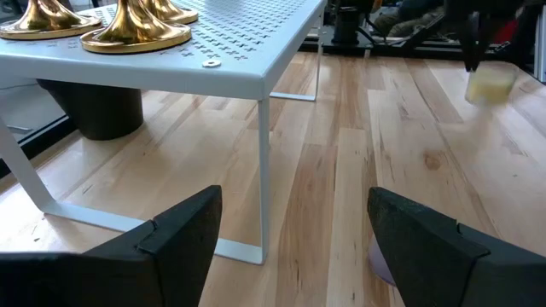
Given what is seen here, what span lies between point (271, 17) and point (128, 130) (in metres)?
0.26

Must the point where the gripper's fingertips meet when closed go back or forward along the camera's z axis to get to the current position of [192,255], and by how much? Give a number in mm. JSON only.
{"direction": "back", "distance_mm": 34}

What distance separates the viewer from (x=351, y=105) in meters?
0.45

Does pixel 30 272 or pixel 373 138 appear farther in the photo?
pixel 373 138

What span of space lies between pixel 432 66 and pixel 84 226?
2.197 feet

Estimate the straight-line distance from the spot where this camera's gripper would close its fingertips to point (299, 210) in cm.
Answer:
16.6

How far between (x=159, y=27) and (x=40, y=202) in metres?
0.22

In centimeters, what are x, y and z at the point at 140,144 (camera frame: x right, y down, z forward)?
(-17.9, -1.6, 36.5)

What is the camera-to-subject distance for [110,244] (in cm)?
6.2

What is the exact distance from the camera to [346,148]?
1.152 feet

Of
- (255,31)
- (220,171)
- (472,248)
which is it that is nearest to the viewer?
(472,248)

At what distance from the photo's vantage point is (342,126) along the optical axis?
39.4cm

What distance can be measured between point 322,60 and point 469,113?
0.32m

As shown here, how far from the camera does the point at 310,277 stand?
217 mm

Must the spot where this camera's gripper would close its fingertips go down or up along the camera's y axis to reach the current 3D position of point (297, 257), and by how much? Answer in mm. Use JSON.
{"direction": "down", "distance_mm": 65}

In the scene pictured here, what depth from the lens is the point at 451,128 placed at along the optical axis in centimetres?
38.7

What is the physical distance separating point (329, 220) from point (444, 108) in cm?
30.9

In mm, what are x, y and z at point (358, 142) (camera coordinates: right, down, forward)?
(109, -18, 361)

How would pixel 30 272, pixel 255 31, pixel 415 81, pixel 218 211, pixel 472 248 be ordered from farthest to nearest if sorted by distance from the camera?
pixel 415 81
pixel 255 31
pixel 218 211
pixel 472 248
pixel 30 272

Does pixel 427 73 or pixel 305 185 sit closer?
pixel 305 185

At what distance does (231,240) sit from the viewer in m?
0.24

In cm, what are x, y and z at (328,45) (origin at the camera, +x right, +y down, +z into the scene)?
(12.4, -26.0, 64.8)

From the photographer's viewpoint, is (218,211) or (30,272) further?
(218,211)

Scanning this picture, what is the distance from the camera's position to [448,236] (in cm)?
6.8

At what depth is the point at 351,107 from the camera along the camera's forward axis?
439mm

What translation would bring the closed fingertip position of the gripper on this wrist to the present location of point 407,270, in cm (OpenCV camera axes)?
(3.0, 1.6, -2.6)

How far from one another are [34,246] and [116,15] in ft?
0.70
